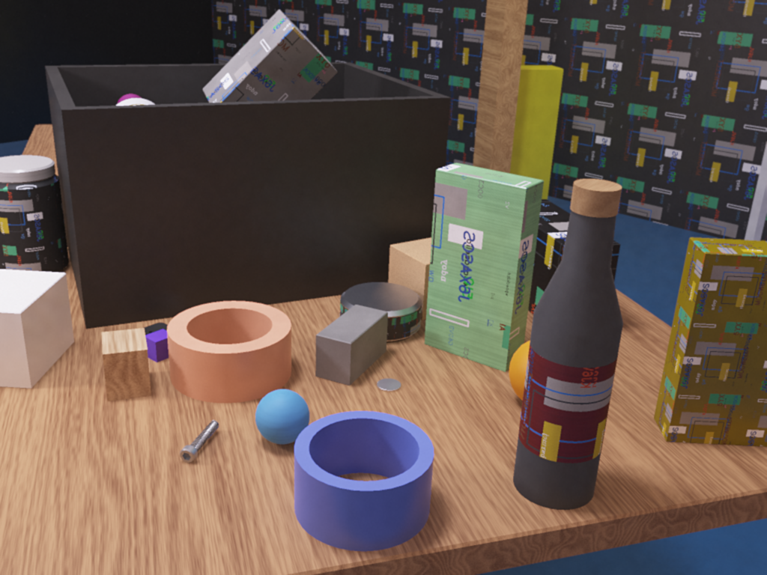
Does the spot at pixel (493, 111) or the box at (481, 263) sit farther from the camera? the spot at pixel (493, 111)
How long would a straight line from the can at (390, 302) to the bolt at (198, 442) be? ~27.1 centimeters
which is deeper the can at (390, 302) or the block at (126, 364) the can
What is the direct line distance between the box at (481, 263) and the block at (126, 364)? ~32.7 centimeters
